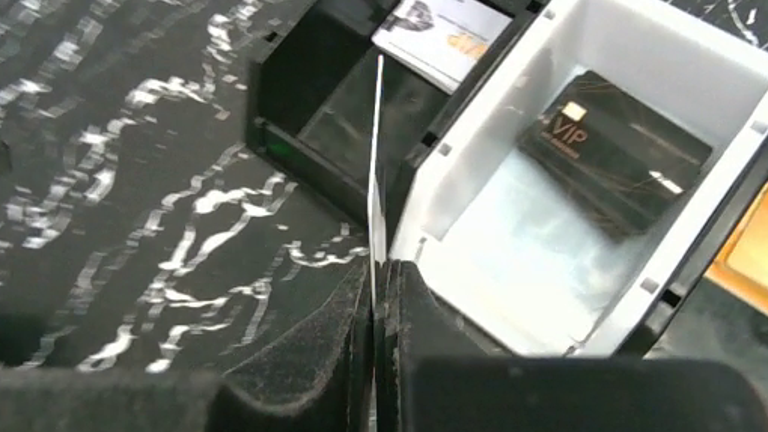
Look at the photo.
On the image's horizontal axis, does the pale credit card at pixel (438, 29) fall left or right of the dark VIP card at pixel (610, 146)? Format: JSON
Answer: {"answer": "left"}
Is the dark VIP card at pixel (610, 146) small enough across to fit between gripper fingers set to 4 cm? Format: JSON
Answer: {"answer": false}
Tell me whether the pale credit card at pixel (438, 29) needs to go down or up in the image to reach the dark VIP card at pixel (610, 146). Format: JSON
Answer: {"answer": "down"}
